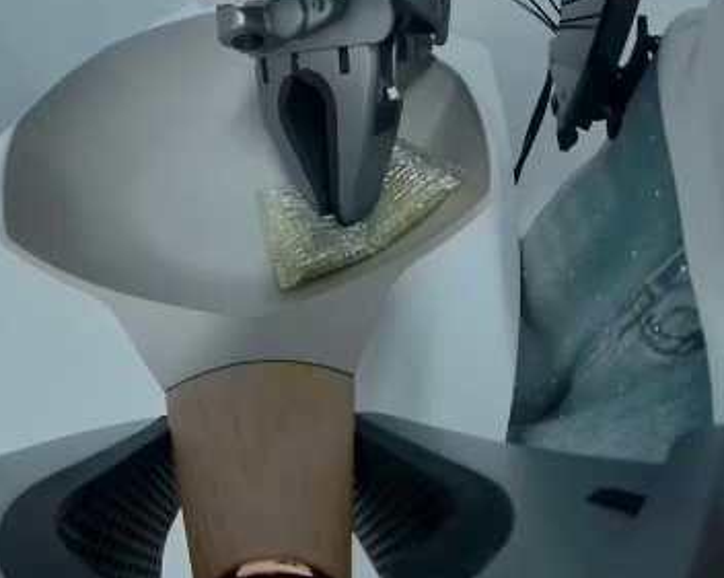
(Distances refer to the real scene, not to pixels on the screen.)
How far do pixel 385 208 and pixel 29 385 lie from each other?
281 millimetres

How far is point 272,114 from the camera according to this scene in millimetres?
181

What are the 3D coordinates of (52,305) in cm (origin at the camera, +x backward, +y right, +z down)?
(-15.9, -23.0, 1.8)

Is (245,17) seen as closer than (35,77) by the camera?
Yes

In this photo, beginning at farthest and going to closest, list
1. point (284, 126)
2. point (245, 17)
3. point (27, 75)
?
1. point (27, 75)
2. point (284, 126)
3. point (245, 17)

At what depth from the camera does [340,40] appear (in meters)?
0.13

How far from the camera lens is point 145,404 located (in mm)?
160

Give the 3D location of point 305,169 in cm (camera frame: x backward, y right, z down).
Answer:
(-19.5, -3.4, -7.9)

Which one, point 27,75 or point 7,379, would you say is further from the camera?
point 27,75

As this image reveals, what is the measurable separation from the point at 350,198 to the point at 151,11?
0.81 m

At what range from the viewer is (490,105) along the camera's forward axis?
356 mm

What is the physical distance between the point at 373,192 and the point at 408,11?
0.10 m

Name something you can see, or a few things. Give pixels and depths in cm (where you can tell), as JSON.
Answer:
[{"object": "scrubber", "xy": [400, 206], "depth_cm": 19.5}, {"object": "pan", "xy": [142, 186]}]

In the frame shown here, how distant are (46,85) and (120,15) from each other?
0.54 m

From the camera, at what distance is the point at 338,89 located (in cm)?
14.8

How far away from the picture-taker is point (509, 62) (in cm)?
52.8

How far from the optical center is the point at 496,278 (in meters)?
0.24

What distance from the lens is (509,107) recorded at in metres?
0.61
